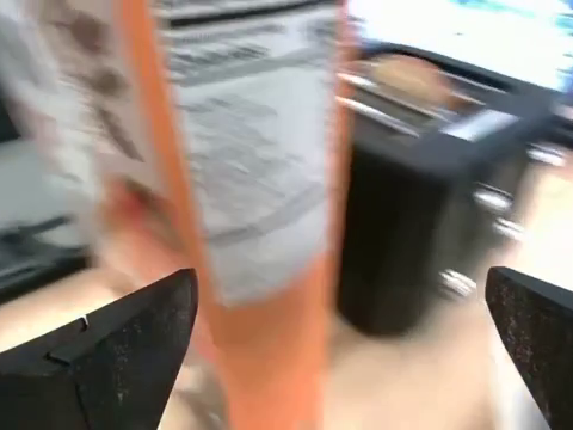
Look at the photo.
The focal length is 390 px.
- At which pixel can you see any box, and how far away, in meters? (Use 'None' if it's out of view.)
- (245, 178), 0.11 m
- Give me the range from the camera to the spot at pixel (48, 250).
- The depth is 0.40 m.
